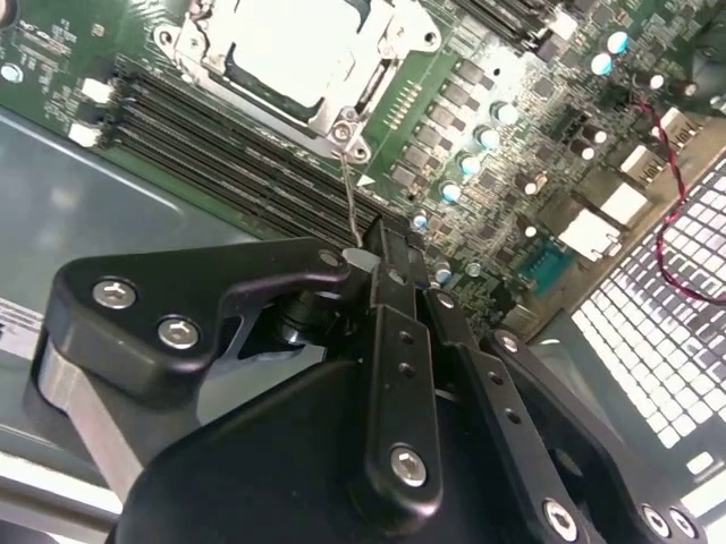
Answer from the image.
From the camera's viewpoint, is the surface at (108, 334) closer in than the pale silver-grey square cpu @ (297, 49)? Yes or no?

Yes

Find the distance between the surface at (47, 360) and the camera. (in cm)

7.2 centimetres

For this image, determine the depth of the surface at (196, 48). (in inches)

7.2 inches

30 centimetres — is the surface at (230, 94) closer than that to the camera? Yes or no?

Yes

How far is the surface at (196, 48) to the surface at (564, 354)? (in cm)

20.5 centimetres

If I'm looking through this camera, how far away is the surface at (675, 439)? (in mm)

142 millimetres

